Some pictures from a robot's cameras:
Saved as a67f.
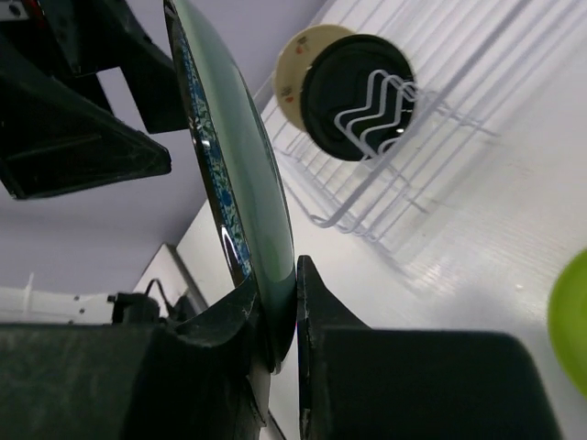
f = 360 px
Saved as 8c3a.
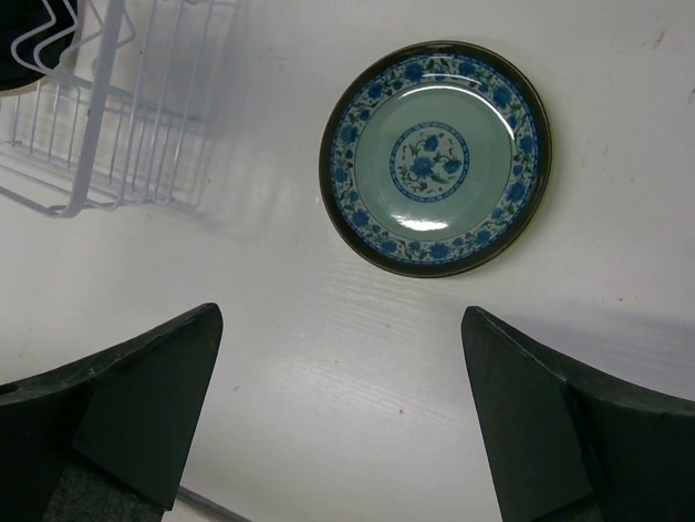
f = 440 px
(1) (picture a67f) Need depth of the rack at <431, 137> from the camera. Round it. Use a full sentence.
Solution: Relative to the camera, the rack at <431, 137> sits at a depth of 0.43 metres.
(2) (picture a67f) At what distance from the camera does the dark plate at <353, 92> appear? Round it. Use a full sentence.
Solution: Measured from the camera, the dark plate at <353, 92> is 0.42 metres away.
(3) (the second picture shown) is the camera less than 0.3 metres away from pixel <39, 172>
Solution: Nope
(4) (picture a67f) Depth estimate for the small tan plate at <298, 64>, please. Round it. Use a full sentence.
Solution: From where the picture was taken, the small tan plate at <298, 64> is about 0.49 metres away.
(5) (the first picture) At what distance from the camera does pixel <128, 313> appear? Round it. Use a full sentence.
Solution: Pixel <128, 313> lies at roughly 0.50 metres from the camera.
